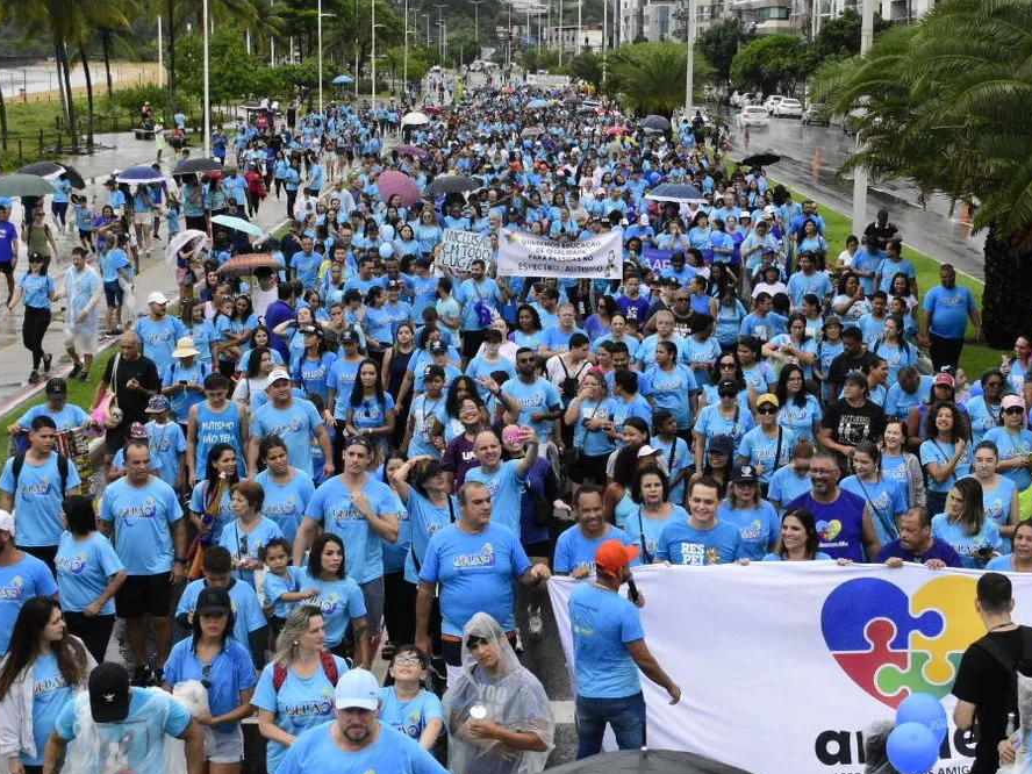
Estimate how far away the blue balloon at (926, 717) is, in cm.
648.8
